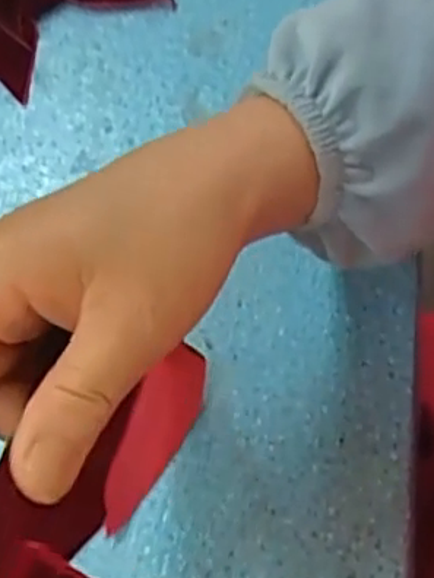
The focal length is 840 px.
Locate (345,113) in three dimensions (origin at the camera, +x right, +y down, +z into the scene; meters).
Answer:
(0.043, -0.059, 0.274)

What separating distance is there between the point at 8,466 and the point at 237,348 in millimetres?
175

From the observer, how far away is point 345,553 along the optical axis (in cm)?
35.3

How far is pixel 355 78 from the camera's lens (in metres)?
0.275

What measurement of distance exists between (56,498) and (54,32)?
32.1 centimetres

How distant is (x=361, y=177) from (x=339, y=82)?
3.3cm

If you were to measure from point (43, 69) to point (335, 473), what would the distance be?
0.892 feet

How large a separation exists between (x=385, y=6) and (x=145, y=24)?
208 millimetres

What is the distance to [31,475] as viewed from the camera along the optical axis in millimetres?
230

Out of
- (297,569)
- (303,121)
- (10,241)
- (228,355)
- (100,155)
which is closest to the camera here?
(10,241)

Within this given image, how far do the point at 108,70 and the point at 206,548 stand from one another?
256 mm

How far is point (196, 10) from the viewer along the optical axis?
1.554 ft

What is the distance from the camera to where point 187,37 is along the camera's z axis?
46.7 centimetres

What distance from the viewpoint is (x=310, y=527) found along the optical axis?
35.9 cm

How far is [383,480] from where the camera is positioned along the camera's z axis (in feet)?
1.188

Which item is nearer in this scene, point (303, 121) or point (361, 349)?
point (303, 121)

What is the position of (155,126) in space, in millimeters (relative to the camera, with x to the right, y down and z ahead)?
(-33, -87, 444)

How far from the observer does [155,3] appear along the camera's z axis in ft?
1.574

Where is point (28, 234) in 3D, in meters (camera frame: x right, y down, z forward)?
(-0.054, -0.016, 0.244)

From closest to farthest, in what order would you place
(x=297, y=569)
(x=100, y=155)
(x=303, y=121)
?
(x=303, y=121) < (x=297, y=569) < (x=100, y=155)

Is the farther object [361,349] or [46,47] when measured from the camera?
[46,47]

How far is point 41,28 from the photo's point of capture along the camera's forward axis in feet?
1.567

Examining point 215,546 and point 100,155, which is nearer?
point 215,546
